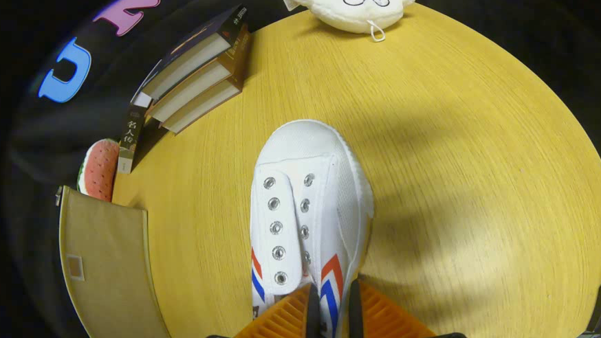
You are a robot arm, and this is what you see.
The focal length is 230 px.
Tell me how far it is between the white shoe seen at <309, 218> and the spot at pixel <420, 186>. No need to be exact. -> 0.09 m
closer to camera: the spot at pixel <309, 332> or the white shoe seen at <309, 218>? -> the spot at pixel <309, 332>
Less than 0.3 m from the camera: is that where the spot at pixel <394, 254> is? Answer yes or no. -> yes
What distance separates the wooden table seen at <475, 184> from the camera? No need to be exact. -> 0.13 m
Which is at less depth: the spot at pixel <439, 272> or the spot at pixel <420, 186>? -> the spot at pixel <439, 272>
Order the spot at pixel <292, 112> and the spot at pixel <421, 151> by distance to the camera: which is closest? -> the spot at pixel <421, 151>
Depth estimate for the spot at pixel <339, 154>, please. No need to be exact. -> 0.14 m
